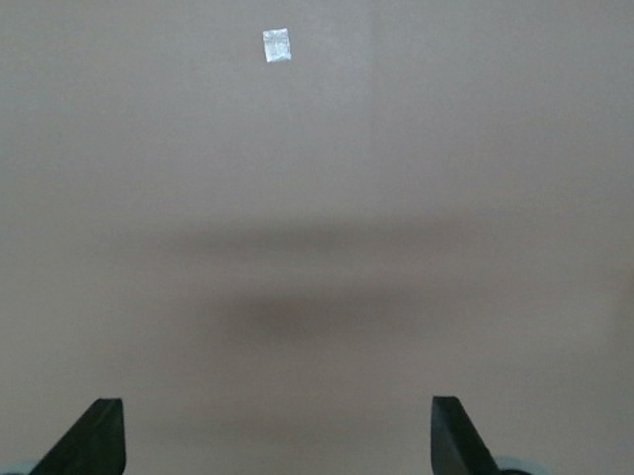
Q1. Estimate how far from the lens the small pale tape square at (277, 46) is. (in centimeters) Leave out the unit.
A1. 48.9

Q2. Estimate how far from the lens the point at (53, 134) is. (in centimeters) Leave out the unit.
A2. 50.8

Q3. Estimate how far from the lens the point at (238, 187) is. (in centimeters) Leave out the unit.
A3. 52.2

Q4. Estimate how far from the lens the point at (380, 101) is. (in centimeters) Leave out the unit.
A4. 50.3

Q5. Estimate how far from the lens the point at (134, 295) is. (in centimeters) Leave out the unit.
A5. 54.9

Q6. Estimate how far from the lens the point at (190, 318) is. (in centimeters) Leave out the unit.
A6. 55.6

